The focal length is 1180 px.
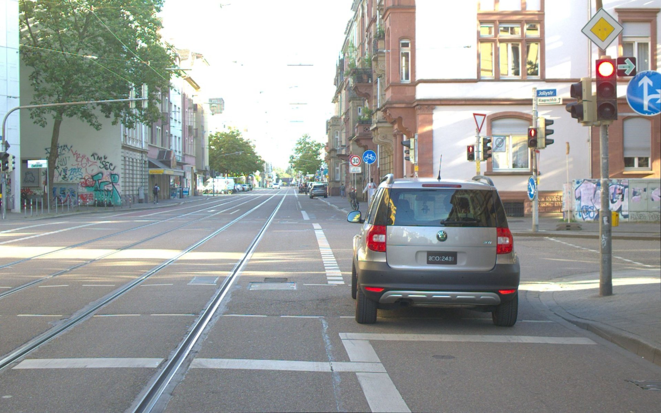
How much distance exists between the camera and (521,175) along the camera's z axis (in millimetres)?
48488

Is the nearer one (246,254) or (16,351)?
(16,351)

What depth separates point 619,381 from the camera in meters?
9.87

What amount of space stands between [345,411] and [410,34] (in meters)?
42.6

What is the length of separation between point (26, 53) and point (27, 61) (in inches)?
18.0

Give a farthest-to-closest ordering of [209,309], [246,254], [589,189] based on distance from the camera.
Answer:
[589,189] → [246,254] → [209,309]

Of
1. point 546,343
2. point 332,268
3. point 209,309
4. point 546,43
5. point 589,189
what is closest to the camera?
point 546,343

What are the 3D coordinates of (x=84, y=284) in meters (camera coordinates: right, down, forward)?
(-3.82, 1.28, 18.45)

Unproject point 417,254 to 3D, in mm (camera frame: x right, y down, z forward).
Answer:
(939, 542, 12414)

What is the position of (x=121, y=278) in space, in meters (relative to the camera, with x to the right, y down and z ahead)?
(-3.42, 1.25, 19.51)

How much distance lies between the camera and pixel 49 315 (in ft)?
46.7

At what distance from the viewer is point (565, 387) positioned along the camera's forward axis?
959cm

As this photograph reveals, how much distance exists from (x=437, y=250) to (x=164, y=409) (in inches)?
187

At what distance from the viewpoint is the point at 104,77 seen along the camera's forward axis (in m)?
73.0

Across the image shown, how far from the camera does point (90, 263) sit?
77.4ft

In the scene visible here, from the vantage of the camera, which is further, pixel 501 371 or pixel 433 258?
pixel 433 258

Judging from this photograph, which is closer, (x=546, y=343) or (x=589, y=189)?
(x=546, y=343)

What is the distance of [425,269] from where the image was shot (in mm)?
12365

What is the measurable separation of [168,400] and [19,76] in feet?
204

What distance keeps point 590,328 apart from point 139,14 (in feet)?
214

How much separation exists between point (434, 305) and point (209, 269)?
9.25 m

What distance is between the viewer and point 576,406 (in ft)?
28.2

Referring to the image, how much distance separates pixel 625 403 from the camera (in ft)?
28.8
